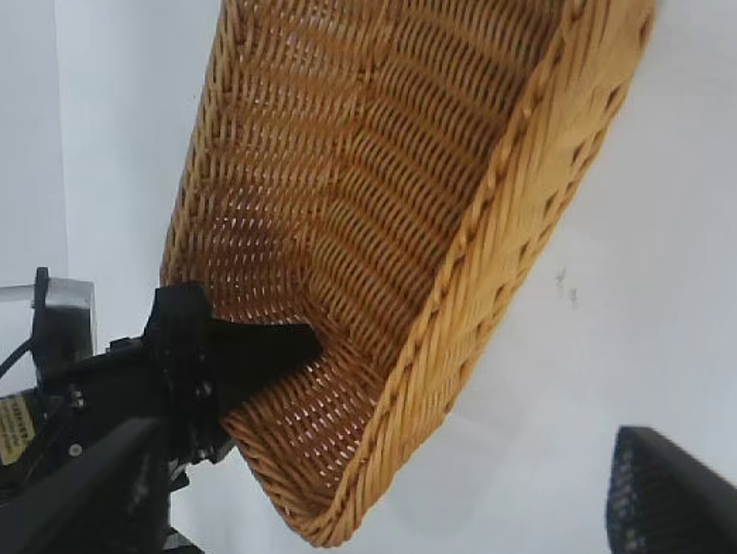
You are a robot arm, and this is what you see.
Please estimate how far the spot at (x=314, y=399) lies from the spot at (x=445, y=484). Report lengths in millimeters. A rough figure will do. Roughly 79 mm
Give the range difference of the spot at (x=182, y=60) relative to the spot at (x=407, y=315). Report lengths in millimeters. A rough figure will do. Roughly 169 mm
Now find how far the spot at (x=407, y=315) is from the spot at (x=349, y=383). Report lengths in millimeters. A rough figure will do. Roughly 47 mm
